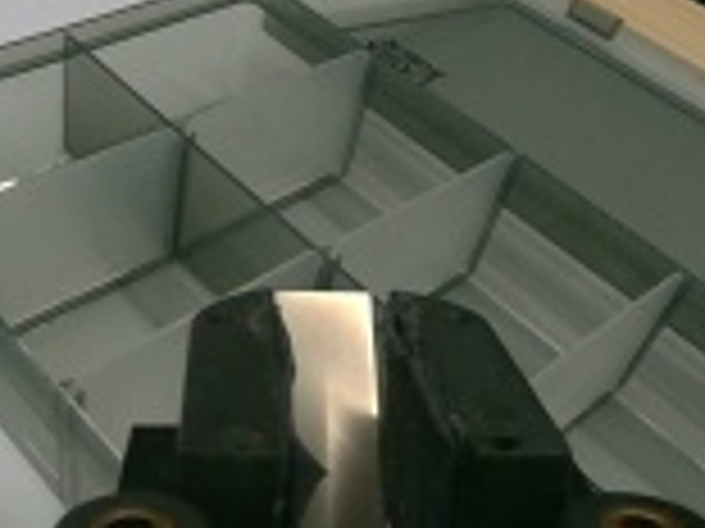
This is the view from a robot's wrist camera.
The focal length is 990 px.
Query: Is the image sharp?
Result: No, it looks soft and somewhat blurry.
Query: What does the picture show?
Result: A black gripper holds a shiny metallic piece above a grey-green, see-through tray split into compartments.
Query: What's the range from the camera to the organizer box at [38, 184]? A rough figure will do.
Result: 20cm.
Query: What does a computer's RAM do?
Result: It temporarily holds the data and programs the computer is currently using.
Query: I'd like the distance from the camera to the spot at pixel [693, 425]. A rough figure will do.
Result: 24cm.
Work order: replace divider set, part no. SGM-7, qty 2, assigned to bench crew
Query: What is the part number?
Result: The part number is SGM-7.
